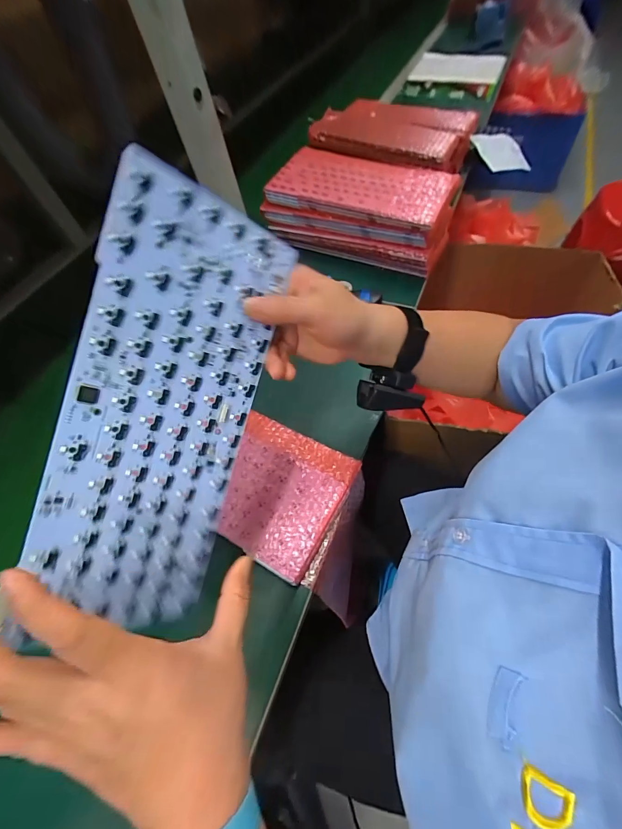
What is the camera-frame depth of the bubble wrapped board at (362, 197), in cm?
62.0
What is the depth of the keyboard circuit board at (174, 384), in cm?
24.4
